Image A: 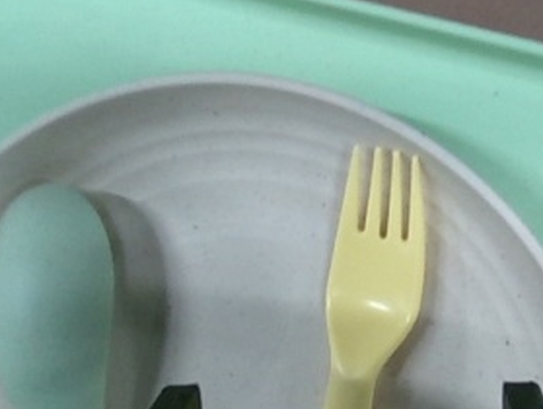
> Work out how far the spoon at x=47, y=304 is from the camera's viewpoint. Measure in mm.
Approx. 204 millimetres
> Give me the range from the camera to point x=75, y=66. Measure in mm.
Approx. 229 millimetres
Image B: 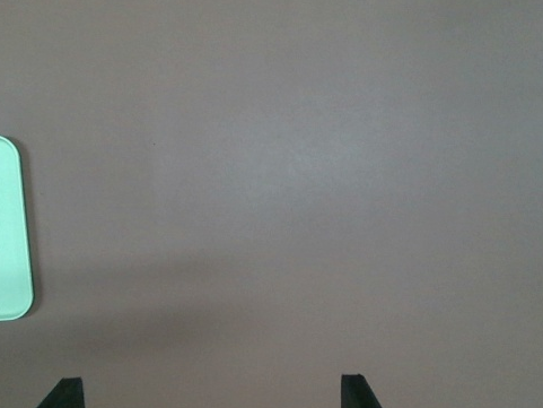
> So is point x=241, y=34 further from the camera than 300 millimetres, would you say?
Yep
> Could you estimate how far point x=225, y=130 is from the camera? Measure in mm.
Approx. 625 millimetres
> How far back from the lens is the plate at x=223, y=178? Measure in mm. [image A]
Approx. 212 millimetres
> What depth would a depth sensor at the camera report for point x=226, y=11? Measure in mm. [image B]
Approx. 624 millimetres
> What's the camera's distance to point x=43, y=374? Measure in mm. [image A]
Approx. 206 millimetres
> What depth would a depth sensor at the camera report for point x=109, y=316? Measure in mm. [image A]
Approx. 206 millimetres
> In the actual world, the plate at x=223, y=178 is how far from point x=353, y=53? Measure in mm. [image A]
Approx. 50 millimetres
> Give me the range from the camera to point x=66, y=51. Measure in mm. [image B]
Approx. 606 millimetres
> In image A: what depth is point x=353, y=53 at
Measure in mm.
Approx. 205 millimetres
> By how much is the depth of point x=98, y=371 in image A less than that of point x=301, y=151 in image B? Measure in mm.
428 millimetres
